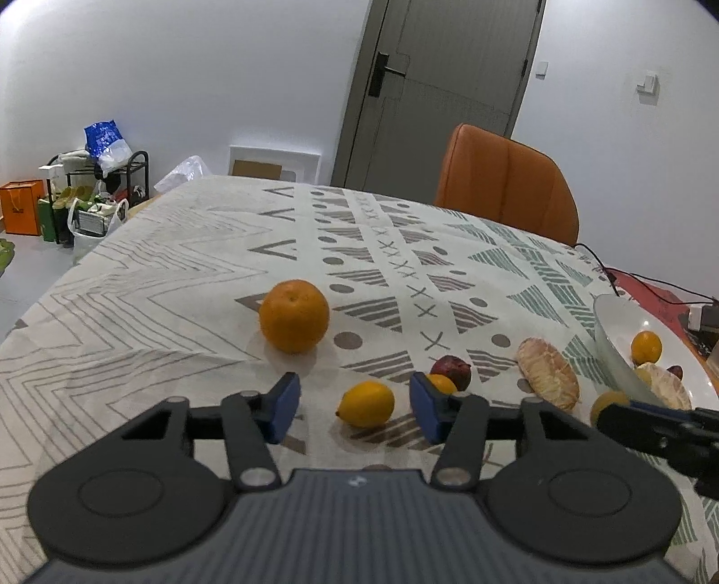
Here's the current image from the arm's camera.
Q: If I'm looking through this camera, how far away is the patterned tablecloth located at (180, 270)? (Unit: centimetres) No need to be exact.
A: 23 centimetres.
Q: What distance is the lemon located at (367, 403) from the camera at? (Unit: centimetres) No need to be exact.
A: 16 centimetres.
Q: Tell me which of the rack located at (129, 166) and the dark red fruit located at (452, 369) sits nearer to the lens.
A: The dark red fruit.
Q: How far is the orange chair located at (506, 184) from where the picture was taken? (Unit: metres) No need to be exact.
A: 0.77 metres.
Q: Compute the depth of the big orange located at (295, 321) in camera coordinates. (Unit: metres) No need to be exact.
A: 0.18 metres.
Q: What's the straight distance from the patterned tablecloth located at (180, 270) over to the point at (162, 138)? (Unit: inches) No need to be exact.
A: 65 inches.
